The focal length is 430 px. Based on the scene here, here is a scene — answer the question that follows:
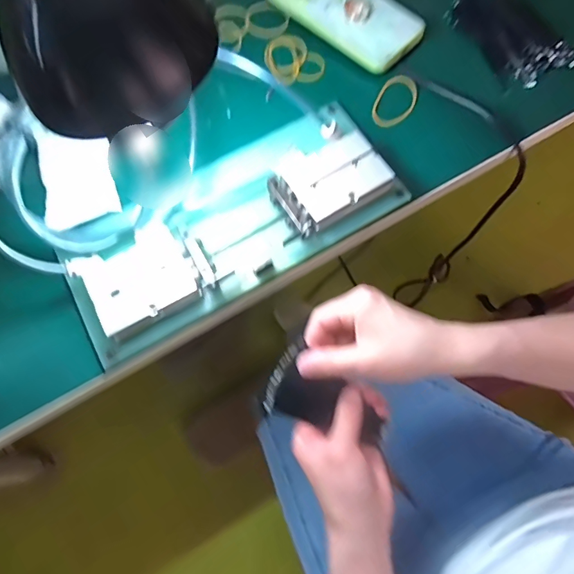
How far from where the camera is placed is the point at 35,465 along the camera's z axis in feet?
3.22

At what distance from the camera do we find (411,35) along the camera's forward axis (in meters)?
0.41

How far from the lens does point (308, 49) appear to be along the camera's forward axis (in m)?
0.43

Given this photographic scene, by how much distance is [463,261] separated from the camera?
43.69 inches

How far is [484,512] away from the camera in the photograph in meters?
0.48

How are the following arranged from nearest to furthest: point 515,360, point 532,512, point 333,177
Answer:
point 515,360, point 333,177, point 532,512

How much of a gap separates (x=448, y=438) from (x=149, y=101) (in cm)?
48.3

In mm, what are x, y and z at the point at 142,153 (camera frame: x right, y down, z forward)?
(-123, -113, 363)

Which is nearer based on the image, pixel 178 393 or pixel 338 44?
pixel 338 44

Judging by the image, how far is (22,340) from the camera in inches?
19.77

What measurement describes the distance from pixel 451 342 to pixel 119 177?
0.29m

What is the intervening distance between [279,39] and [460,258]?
2.719ft

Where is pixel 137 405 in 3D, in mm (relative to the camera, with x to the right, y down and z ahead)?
(-332, 264, 949)

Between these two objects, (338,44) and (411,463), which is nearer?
(338,44)

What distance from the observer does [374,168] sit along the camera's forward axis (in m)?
0.34

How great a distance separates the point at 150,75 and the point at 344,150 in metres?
0.18

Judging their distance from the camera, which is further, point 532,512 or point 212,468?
point 212,468

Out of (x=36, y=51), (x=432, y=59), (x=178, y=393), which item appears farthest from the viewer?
(x=178, y=393)

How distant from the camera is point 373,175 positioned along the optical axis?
0.34m

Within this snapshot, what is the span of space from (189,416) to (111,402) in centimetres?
18.9

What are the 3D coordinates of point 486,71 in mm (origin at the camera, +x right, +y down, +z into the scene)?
(192, -207, 409)

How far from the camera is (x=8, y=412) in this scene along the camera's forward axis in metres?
0.47

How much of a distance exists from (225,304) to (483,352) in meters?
0.19
